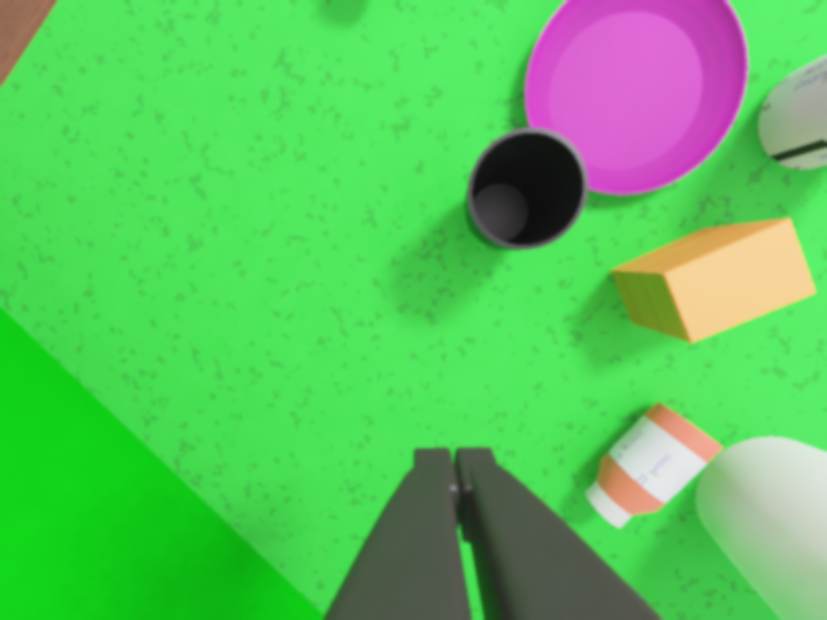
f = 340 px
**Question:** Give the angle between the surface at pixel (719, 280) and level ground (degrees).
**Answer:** about 0°

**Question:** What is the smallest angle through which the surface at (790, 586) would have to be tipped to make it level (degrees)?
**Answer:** about 89°

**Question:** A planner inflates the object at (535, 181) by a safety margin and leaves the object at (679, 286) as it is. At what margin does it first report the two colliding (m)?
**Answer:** about 0.066 m

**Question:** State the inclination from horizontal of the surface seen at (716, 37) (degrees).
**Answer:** about 32°

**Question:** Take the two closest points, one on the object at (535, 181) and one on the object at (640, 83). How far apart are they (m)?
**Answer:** about 0.020 m

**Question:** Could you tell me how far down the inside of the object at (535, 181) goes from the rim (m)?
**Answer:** about 0.086 m

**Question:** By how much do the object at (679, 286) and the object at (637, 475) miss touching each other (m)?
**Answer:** about 0.059 m

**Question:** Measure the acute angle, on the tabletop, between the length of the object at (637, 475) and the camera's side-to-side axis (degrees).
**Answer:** about 53°

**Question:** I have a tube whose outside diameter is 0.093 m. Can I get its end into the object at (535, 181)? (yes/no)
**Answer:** no

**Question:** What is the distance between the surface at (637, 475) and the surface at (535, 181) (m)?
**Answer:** about 0.218 m

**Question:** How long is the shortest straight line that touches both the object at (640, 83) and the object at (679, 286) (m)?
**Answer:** about 0.042 m

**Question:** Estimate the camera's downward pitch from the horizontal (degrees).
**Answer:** about 80°

